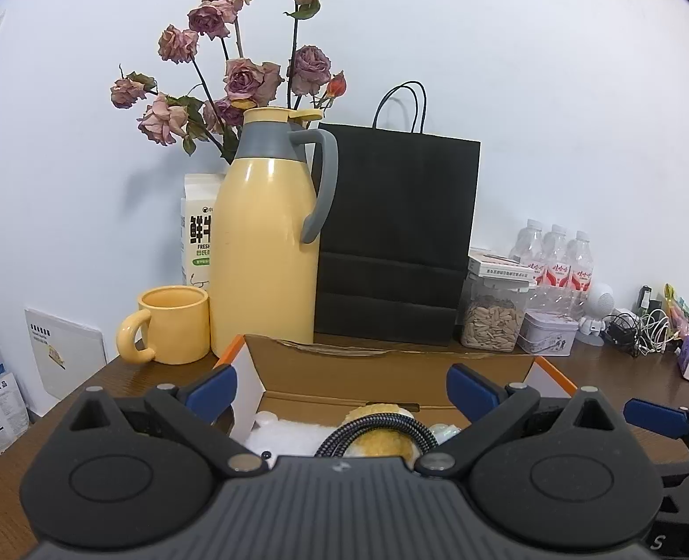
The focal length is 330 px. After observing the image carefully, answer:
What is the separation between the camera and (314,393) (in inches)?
12.94

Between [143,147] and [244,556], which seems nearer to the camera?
[244,556]

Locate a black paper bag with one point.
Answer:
(397, 238)

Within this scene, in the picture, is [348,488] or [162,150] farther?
[162,150]

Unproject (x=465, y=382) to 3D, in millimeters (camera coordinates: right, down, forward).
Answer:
(47, 40, 119)

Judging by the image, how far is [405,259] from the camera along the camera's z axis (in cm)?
49.1

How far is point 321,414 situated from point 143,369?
0.737 ft

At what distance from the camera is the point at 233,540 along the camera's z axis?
36 millimetres

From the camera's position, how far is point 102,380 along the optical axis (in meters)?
0.293

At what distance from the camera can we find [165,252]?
0.629 metres

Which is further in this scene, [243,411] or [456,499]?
[243,411]

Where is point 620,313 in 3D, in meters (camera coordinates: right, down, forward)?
(0.614, 0.072, 0.538)

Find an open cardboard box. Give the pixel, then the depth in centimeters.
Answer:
(389,366), 32.1 centimeters

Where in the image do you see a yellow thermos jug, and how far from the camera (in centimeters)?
(265, 238), 34.9 centimeters

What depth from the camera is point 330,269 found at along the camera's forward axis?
0.502 m

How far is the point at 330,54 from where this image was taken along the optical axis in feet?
1.703

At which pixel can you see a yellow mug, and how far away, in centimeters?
(168, 322), 34.6 centimeters

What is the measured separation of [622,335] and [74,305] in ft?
4.484

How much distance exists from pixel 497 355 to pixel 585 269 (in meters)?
0.397

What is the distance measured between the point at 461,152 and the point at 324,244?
0.823ft

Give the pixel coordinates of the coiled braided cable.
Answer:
(371,425)

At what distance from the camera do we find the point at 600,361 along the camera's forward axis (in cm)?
46.9
